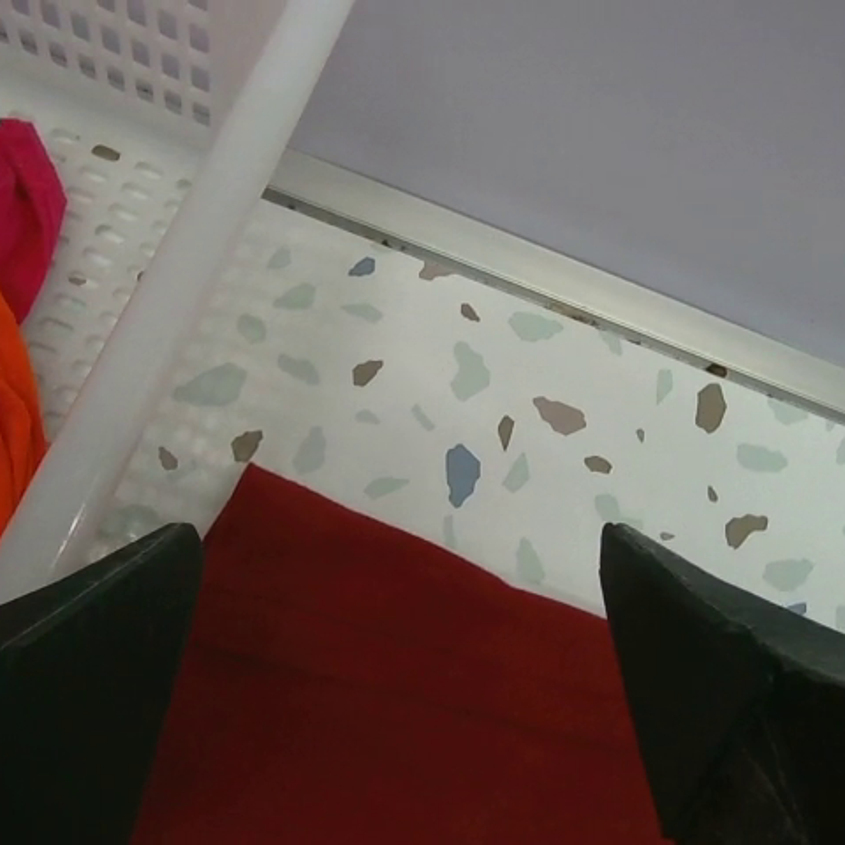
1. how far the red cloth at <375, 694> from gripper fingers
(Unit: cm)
approx. 8.8 centimeters
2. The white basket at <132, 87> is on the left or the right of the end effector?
left
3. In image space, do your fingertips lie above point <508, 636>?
yes
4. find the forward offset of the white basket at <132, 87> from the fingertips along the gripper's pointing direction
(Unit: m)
approx. 0.161 meters
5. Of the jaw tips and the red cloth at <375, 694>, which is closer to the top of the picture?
the jaw tips
